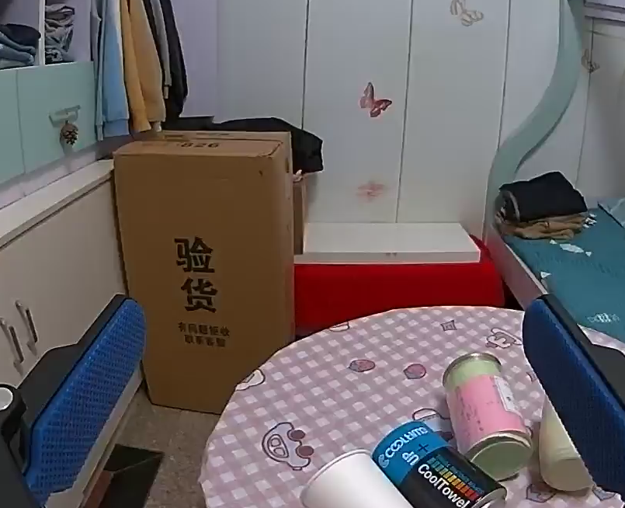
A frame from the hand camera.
(1) Estimate the distance from the camera to the tall cardboard box near [210, 270]. (Unit: inches) A rough figure will do.
Solution: The tall cardboard box near [210, 270] sits about 49 in away.
(2) how far is the cream cup near [559, 449] from the tall cardboard box near [210, 270] in real life
(Unit: inches) A rough figure will do.
Solution: approx 40 in
(3) How far into the scene is the white paper cup near [365, 507], counting from the camera (inches)? A rough figure will do.
Solution: I'd say 13 in.
(4) Distance of the cream cup near [559, 449] from the lens (inches)? A rough figure will do.
Solution: 14 in, roughly.
(5) Determine the distance from point [339, 489] to the white paper cup near [365, 507]. (Unit: inches) A rough figure will do.
Solution: About 1 in apart.
